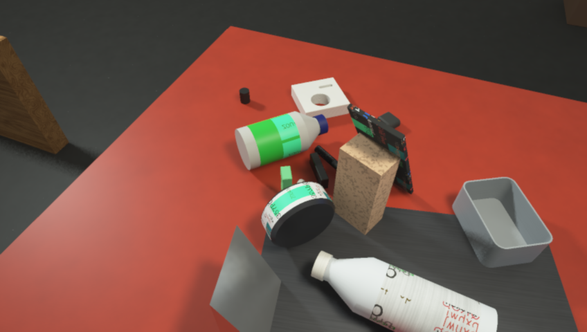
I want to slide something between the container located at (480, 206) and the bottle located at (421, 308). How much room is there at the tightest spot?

0.07 m

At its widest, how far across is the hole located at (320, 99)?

0.03 m

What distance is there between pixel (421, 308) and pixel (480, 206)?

0.21 m

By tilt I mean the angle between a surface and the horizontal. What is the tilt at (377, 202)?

90 degrees

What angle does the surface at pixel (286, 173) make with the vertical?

89 degrees

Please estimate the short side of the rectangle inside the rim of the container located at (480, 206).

0.07 m

